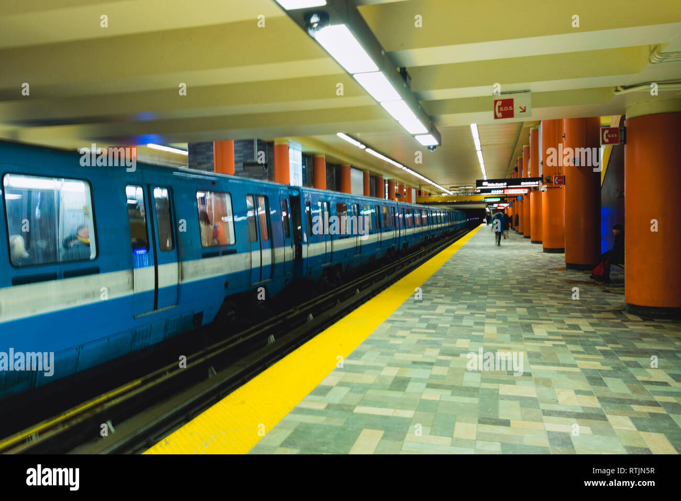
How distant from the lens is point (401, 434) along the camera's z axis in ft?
11.7

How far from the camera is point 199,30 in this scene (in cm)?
608

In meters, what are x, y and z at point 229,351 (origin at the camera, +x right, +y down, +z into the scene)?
(-1.51, 1.38, 6.30)

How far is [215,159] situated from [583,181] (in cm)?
1154

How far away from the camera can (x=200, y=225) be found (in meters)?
6.54

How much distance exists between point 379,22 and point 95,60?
4017mm

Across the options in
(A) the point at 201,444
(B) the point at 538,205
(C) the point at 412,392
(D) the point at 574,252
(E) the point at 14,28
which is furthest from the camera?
(B) the point at 538,205

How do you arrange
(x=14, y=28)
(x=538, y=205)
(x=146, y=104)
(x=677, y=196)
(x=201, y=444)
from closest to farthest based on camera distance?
(x=201, y=444) < (x=14, y=28) < (x=677, y=196) < (x=146, y=104) < (x=538, y=205)

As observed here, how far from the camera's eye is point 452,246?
27.1m

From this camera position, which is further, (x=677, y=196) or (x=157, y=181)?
(x=677, y=196)

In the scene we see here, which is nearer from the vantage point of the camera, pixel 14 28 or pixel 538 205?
pixel 14 28

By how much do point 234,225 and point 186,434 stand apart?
4228 mm

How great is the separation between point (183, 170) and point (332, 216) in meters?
6.35

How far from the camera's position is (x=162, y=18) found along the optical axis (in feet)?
17.3

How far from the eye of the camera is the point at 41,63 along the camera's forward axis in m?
6.57

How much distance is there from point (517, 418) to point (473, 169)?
3200 centimetres

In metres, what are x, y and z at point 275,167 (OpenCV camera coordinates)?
(-2.63, -3.36, 18.91)

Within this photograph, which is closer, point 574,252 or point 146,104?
point 146,104

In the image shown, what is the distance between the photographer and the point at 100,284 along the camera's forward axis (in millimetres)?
4797

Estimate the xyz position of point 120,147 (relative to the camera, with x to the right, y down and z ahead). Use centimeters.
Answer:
(-650, -304, 1371)

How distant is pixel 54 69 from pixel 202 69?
2161 millimetres

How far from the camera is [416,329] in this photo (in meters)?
6.94

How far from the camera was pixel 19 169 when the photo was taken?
4.06 metres
